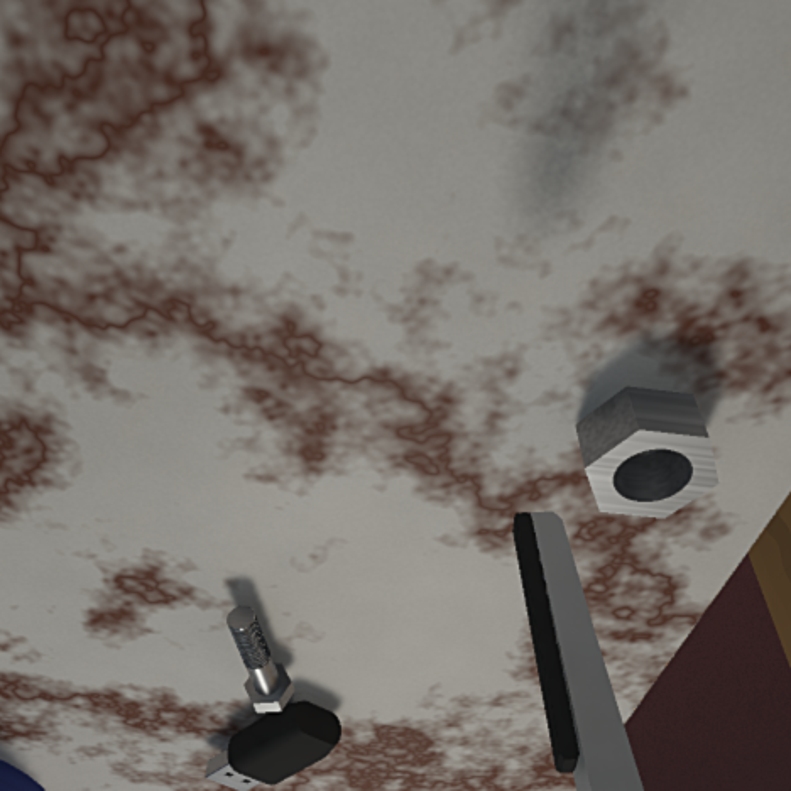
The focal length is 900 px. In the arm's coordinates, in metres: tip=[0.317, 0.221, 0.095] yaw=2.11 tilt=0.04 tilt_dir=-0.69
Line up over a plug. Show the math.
Plug: at (276, 746)
Where the gripper would land: (234, 381)
Error right in the picture ≈ -0.002 m
Error up in the picture ≈ -0.103 m
Picture right, in the arm's axes = (cos(yaw), sin(yaw)) = (cos(2.11), sin(2.11)) = (-0.513, 0.858)
Picture up, in the arm's axes = (-sin(yaw), cos(yaw)) = (-0.858, -0.513)
Move = error right × picture right + error up × picture up = -0.002 × (-0.513, 0.858) + (-0.103) × (-0.858, -0.513) = (0.089, 0.051) m
Target = tip + move = (0.317, 0.221) + (0.089, 0.051) = (0.406, 0.272) m
Length of the move = √(0.089² + 0.051²) = 0.103 m
Lined up to begin with (within 0.02 m)? 0.103 ≥ 0.02, so no
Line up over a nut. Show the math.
Nut: at (656, 470)
Where the gripper would land: (234, 381)
Error right in the picture ≈ 0.070 m
Error up in the picture ≈ -0.017 m
Picture right, in the arm's axes = (cos(yaw), sin(yaw)) = (cos(2.11), sin(2.11)) = (-0.513, 0.858)
Picture up, in the arm's axes = (-sin(yaw), cos(yaw)) = (-0.858, -0.513)
Move = error right × picture right + error up × picture up = 0.070 × (-0.513, 0.858) + (-0.017) × (-0.858, -0.513) = (-0.021, 0.069) m
Target = tip + move = (0.317, 0.221) + (-0.021, 0.069) = (0.296, 0.290) m
Length of the move = √((-0.021)² + 0.069²) = 0.072 m
Lined up to begin with (within 0.02 m)? 0.072 ≥ 0.02, so no
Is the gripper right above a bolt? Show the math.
Bolt: at (256, 654)
Where the gripper would land: (234, 381)
Error right in the picture ≈ -0.002 m
Error up in the picture ≈ -0.068 m
Picture right, in the arm's axes = (cos(yaw), sin(yaw)) = (cos(2.11), sin(2.11)) = (-0.513, 0.858)
Picture up, in the arm's axes = (-sin(yaw), cos(yaw)) = (-0.858, -0.513)
Move = error right × picture right + error up × picture up = -0.002 × (-0.513, 0.858) + (-0.068) × (-0.858, -0.513) = (0.059, 0.033) m
Target = tip + move = (0.317, 0.221) + (0.059, 0.033) = (0.376, 0.254) m
Length of the move = √(0.059² + 0.033²) = 0.068 m
Lined up (within 0.02 m)? 0.068 ≥ 0.02, so no
